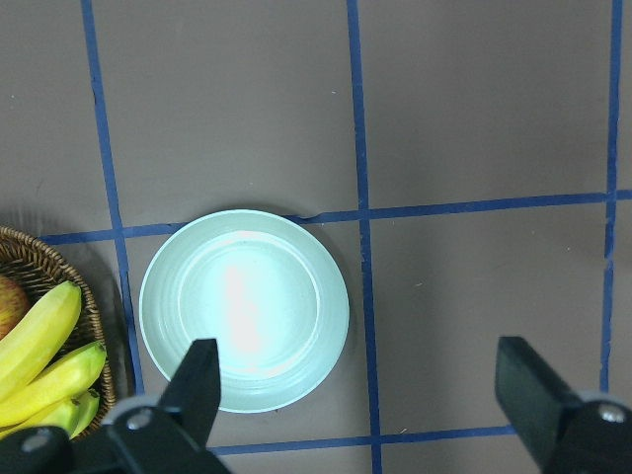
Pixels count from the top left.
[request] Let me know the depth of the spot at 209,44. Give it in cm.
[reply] 41.7
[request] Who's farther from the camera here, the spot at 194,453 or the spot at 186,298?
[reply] spot at 186,298
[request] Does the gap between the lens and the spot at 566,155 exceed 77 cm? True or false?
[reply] False
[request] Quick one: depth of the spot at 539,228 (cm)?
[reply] 44.8
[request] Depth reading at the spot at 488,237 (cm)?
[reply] 44.8
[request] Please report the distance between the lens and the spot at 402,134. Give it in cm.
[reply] 43.2
